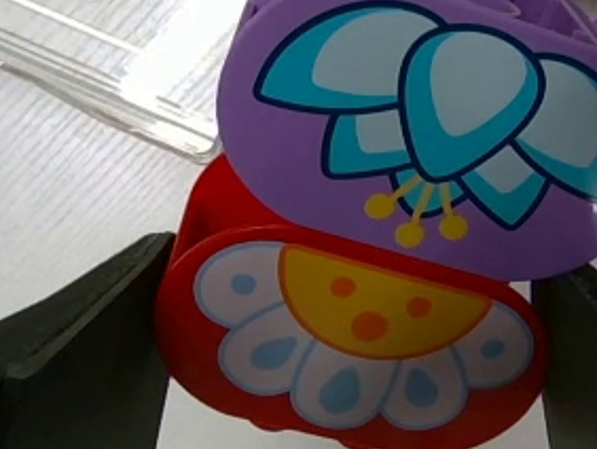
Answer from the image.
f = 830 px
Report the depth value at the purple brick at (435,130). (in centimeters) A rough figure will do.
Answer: 11
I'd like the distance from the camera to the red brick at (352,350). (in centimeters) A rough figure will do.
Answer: 13
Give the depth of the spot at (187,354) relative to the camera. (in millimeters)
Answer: 134
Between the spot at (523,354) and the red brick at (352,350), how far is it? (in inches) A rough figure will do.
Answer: 1
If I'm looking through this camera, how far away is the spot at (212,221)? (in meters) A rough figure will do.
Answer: 0.14
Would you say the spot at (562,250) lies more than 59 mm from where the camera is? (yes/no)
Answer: yes
